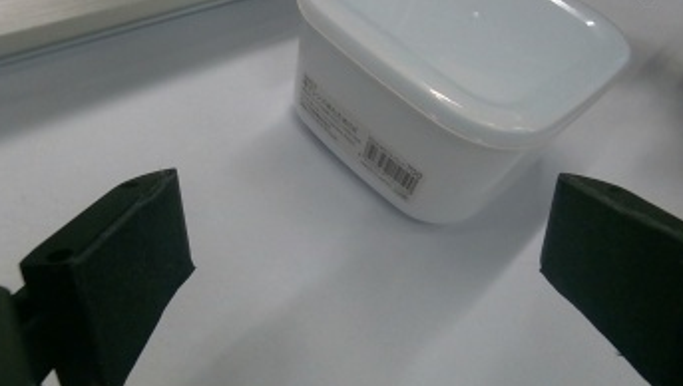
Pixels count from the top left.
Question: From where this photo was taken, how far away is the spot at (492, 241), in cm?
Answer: 18.6 centimetres

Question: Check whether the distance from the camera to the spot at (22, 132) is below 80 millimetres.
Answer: no

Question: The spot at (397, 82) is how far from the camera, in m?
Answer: 0.144 metres

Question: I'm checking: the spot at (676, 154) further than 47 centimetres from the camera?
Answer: no

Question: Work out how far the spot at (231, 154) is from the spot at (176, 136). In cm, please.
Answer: 2.6 centimetres

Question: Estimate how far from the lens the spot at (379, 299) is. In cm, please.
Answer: 15.8 centimetres

